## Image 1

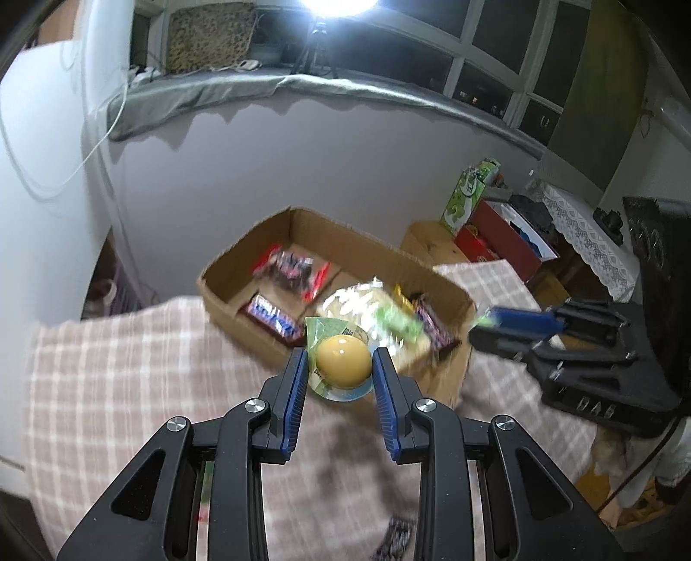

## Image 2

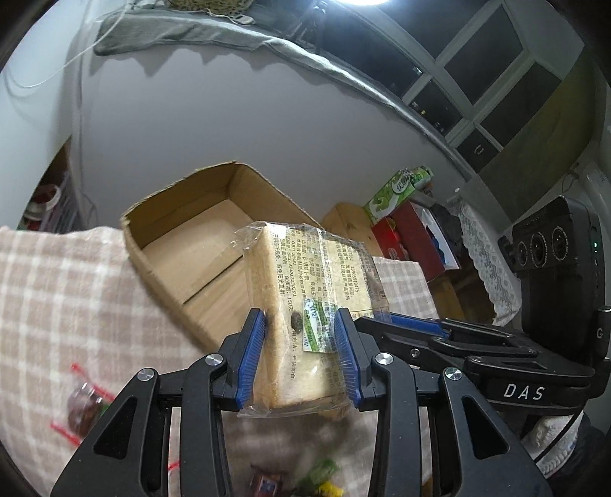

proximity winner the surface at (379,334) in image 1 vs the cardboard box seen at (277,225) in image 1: surface at (379,334) in image 1
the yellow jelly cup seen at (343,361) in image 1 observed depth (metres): 0.113
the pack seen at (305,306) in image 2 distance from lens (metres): 0.123
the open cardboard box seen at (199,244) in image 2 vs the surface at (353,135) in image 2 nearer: open cardboard box seen at (199,244) in image 2
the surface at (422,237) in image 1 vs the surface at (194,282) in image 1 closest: surface at (194,282) in image 1
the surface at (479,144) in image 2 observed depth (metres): 1.615
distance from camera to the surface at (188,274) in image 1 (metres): 0.742
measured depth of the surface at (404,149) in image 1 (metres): 0.679
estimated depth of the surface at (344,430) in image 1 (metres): 0.223
